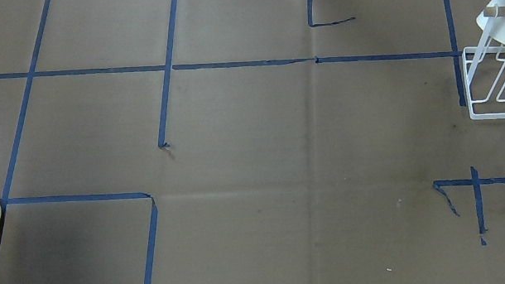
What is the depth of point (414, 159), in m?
0.900
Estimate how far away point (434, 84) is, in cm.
95.0
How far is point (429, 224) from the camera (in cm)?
85.5
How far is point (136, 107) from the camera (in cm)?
96.5
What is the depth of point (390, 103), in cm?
94.0
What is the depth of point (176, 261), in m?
0.849
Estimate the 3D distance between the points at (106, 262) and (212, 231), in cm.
16.2
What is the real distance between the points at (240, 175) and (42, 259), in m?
0.320
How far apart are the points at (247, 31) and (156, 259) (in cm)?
43.5
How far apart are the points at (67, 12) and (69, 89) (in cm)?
17.2
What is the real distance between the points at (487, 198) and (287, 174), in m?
0.303
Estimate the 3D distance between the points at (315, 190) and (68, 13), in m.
0.578
